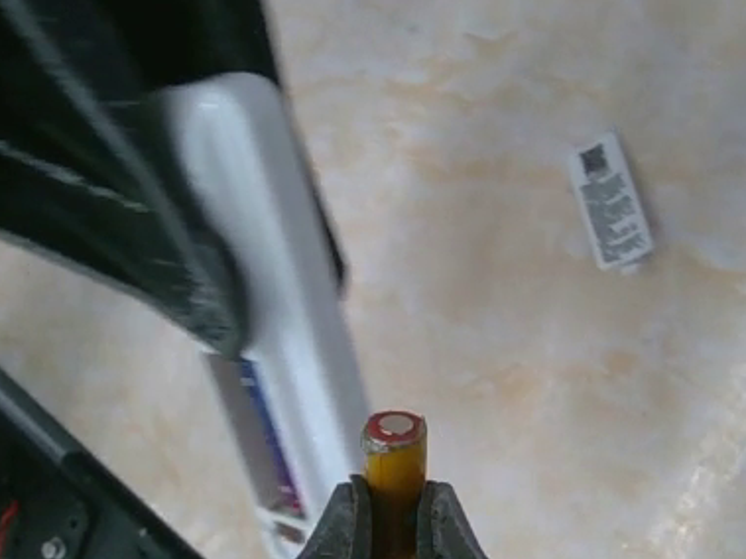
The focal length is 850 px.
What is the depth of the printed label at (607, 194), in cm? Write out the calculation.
Actual span ~ 5.6 cm
Edges: (591, 143), (630, 266)
Span in pixels = sqrt((630 - 591)**2 + (266 - 143)**2) = 129 px
Depth = focal length * actual span / span in pixels = 850 * 5.6 / 129 = 36.9 cm
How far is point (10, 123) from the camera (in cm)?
18.3
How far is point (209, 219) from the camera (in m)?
0.176
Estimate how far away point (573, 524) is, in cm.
36.5
